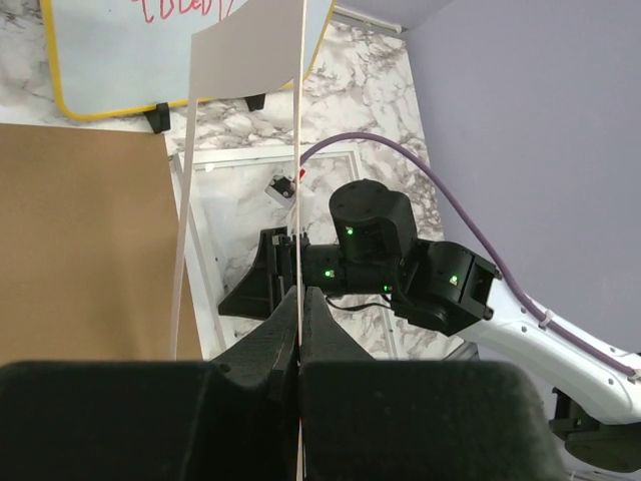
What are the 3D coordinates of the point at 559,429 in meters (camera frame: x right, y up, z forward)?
(0.265, -0.207, 0.437)

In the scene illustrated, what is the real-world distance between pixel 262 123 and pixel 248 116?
0.024 m

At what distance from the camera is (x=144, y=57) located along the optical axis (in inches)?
15.44

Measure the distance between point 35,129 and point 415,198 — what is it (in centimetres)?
66.4

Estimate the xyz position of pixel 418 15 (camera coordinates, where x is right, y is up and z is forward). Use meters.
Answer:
(0.205, 0.500, 0.847)

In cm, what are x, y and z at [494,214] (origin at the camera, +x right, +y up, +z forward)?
(37.2, 6.6, 85.4)

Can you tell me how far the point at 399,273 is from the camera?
37.0 centimetres

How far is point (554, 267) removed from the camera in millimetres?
795

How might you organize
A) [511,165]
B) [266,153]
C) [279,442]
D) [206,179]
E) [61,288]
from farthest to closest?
[511,165]
[266,153]
[206,179]
[61,288]
[279,442]

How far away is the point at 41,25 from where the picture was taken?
15.23 inches

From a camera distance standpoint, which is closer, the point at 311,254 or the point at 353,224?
the point at 353,224

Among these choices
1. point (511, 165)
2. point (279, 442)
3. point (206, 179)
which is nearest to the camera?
point (279, 442)

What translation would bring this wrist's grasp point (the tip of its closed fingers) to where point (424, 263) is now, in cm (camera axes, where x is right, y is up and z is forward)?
(10.3, 0.2, 22.9)

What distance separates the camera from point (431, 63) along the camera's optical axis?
886 millimetres

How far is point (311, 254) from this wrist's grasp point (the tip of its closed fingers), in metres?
0.270

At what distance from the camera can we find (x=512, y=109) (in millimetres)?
790

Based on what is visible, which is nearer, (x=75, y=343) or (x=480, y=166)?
(x=75, y=343)

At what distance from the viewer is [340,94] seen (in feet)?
2.295

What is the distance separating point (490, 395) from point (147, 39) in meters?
0.452

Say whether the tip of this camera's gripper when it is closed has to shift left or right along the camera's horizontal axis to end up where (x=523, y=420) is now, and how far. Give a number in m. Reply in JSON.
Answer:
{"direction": "right", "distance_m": 0.022}

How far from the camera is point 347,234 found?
0.357 metres

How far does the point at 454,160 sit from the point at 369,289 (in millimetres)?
601

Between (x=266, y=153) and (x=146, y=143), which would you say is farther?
(x=266, y=153)

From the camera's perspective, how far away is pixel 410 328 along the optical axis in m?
0.781

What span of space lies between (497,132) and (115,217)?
2.424 feet

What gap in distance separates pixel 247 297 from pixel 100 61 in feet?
0.904

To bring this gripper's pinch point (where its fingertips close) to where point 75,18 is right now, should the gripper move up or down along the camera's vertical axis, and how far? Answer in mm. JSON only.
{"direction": "up", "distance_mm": 210}
